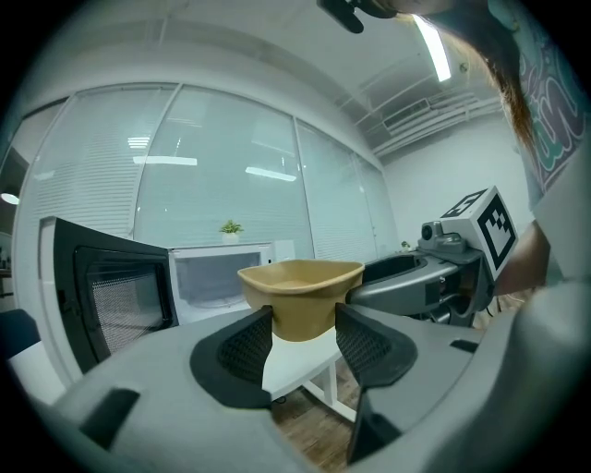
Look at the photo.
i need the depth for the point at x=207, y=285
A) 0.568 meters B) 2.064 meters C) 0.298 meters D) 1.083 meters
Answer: A)
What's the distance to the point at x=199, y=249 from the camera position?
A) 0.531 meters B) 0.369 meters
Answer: B)
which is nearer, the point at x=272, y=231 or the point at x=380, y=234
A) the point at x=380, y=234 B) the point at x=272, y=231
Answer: B)
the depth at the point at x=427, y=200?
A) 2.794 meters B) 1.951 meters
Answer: B)
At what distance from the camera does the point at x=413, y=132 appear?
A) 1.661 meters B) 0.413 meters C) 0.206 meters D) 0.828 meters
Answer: A)
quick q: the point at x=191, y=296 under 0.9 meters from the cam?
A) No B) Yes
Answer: B)
